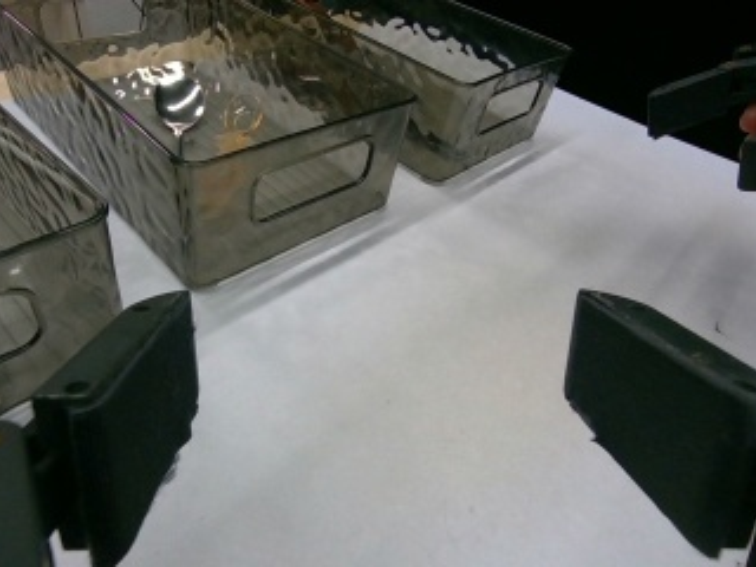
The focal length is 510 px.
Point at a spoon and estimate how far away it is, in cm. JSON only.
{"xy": [180, 105], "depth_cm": 36.9}
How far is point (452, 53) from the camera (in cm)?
47.9
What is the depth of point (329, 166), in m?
0.37
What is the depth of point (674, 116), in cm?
27.3
